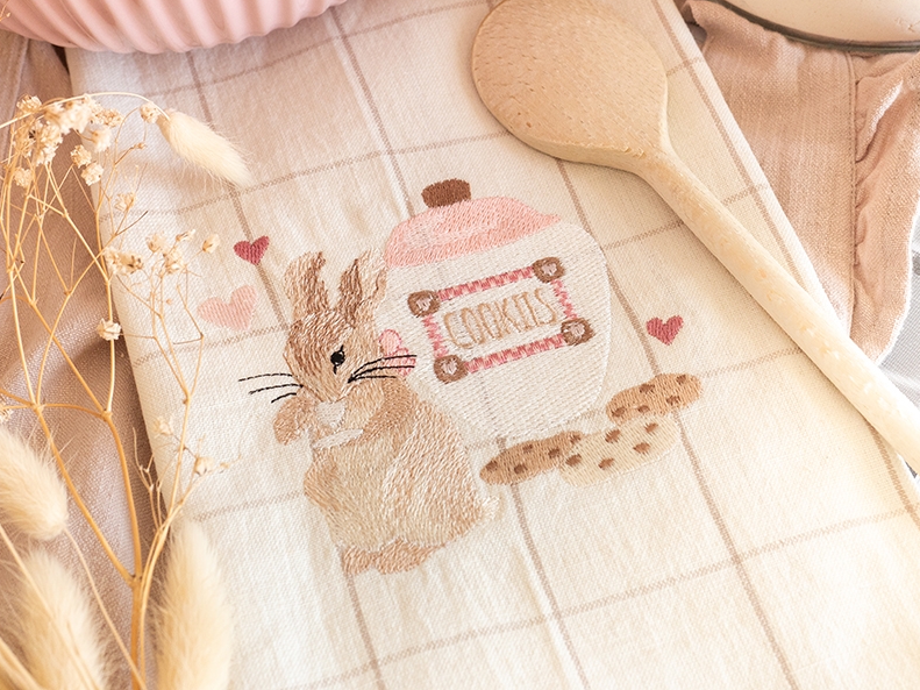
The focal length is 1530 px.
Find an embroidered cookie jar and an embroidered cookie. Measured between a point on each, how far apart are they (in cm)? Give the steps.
Embroidered cookie jar: at (500, 310), depth ≈ 47.9 cm
Embroidered cookie: at (619, 450), depth ≈ 45.7 cm
Difference in the image plane ≈ 5.4 cm
Depth difference = 47.9 − 45.7 = 2.2 cm
Straight-line distance = √(difference in the image plane² + depth difference²) = √(5.4² + 2.2²) = 5.8 cm
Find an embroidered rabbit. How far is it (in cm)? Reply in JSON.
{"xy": [369, 428], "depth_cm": 46.2}
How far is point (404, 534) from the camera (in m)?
0.446
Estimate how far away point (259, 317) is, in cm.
47.8
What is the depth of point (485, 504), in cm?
44.9
